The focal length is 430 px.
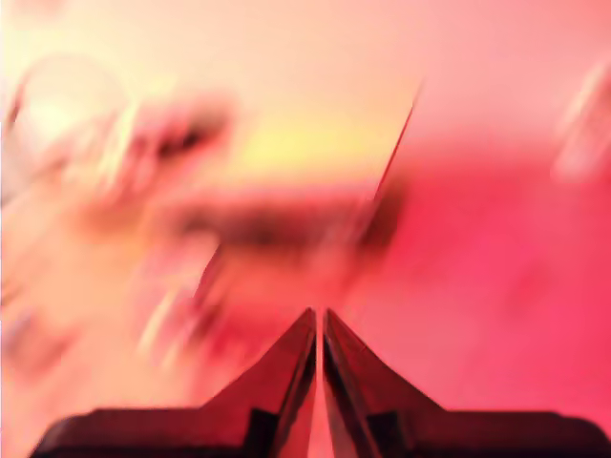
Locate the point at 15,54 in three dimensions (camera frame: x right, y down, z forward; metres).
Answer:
(-0.653, -0.386, 0.959)

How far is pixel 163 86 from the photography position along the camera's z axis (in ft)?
2.940

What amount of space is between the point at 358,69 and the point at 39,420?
678 millimetres

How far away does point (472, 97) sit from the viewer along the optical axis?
739 mm

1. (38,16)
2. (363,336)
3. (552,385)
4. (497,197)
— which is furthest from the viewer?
(38,16)

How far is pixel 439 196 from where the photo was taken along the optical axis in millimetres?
701

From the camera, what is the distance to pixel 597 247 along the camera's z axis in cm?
51.2

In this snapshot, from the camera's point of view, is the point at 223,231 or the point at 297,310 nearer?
the point at 297,310

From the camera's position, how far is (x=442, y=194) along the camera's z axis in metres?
0.706

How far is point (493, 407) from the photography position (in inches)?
13.75

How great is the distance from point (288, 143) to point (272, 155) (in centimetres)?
4.6

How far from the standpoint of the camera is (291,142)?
0.641 m

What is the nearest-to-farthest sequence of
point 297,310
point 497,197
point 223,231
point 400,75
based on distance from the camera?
point 297,310 → point 223,231 → point 497,197 → point 400,75

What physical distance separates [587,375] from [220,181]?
0.431 m

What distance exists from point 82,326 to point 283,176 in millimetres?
323

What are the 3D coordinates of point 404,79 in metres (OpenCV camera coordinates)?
(0.161, -0.259, 0.753)

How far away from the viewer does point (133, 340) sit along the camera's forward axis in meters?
0.516

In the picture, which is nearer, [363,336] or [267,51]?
[363,336]

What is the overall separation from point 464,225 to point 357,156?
0.628 feet

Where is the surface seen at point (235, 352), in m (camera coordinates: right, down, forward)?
(-0.080, 0.132, 0.462)

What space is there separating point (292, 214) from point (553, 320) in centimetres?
29.4

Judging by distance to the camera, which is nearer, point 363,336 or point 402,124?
point 363,336

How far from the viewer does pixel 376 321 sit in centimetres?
46.7
